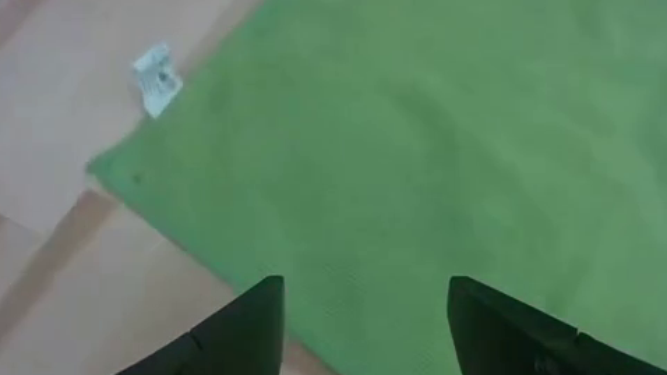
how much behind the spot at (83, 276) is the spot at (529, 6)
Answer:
0.087 m
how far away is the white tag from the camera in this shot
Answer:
0.216 m
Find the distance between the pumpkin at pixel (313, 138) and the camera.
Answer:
No pumpkin in view, so I can't say.
